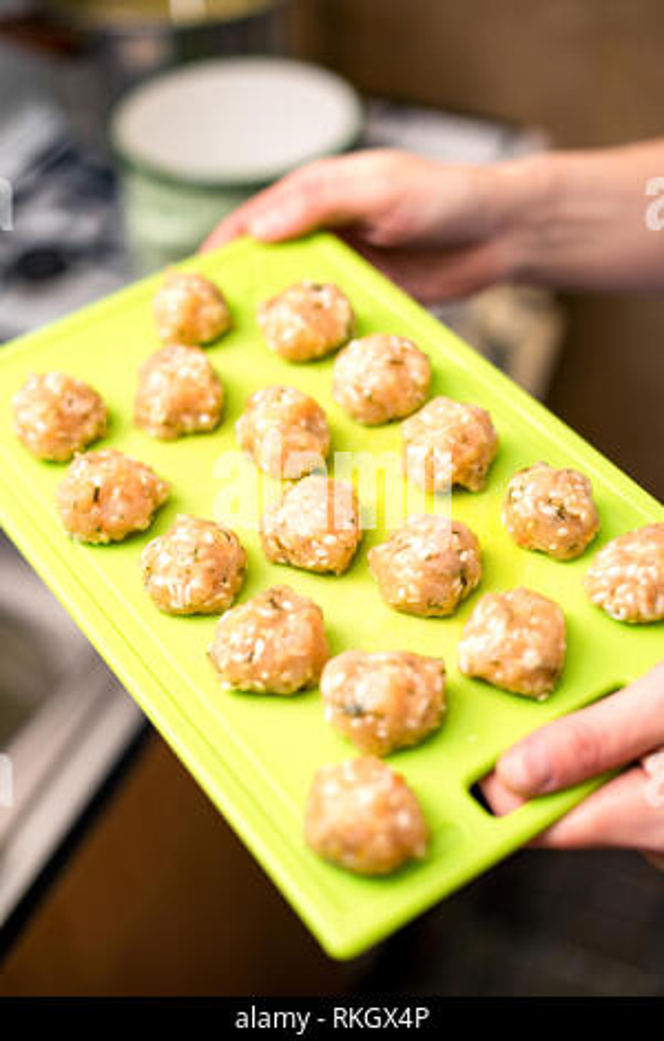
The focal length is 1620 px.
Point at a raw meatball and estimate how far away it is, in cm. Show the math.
Location: (384, 698)
Edges: (322, 694), (443, 701)
Size in pixels = sqrt((443 - 322)^2 + (701 - 694)^2) = 121 px
Actual size ≈ 4.0 cm
Distance from the camera = focal length * actual size / size in pixels = 1620 * 4.0 / 121 = 53.6 cm
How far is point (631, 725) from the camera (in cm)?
52.5
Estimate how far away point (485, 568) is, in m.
0.582
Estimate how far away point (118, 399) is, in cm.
62.8
